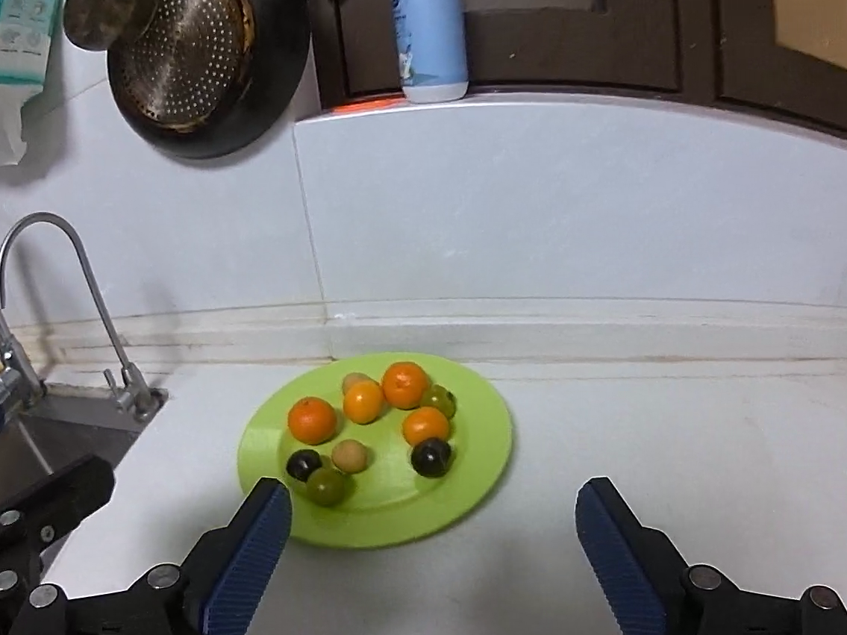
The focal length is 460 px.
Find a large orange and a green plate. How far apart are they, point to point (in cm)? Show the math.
Large orange: pixel (404, 383), depth ≈ 38.5 cm
Green plate: pixel (391, 504), depth ≈ 31.2 cm
Gap in the image plane ≈ 8.1 cm
Depth gap = 38.5 − 31.2 = 7.3 cm
Total distance = √(gap in the image plane² + depth gap²) = √(8.1² + 7.3²) = 10.9 cm
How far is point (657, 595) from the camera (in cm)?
7.0
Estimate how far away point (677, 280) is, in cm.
40.2
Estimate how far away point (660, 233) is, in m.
0.38
